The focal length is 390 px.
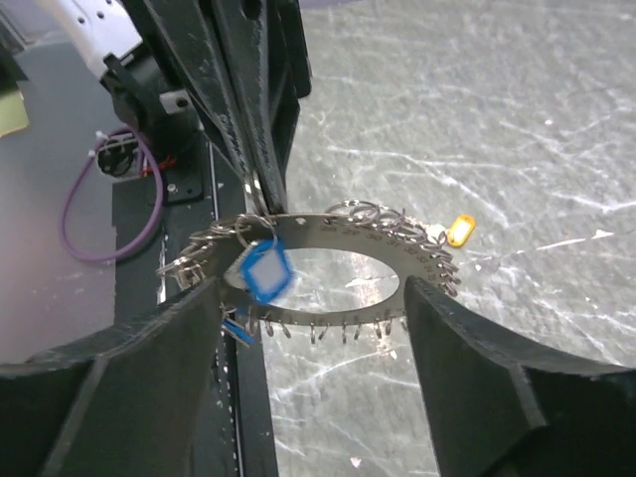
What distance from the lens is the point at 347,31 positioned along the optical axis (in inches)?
25.24

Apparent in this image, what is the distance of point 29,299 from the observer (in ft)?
1.433

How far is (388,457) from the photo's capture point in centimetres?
36.4

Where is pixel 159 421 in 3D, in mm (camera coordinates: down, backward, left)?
(46, -95, 41)

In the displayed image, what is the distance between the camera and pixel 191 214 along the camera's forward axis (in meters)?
0.485

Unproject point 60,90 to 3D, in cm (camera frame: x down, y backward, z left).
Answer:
(-22.0, -58.4, 40.1)

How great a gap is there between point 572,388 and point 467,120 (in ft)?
1.832

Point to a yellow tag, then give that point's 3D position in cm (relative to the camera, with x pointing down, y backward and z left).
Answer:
(459, 232), at (-0.5, -46.4, -16.0)

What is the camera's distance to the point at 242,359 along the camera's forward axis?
0.409 meters

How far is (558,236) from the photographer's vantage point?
46.5 cm

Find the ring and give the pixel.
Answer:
(328,239)

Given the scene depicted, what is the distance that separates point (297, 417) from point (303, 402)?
0.048ft

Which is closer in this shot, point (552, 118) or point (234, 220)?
point (234, 220)

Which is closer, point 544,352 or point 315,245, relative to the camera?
point 544,352

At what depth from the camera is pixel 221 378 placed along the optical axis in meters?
0.398

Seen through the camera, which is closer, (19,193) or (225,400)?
(225,400)

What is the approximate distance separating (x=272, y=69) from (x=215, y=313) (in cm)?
11.5

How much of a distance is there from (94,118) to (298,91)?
0.484 m

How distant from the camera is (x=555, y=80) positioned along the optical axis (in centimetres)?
58.2

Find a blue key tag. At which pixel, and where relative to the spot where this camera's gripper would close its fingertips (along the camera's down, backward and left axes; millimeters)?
[266, 271], offset (-4, -10, 18)
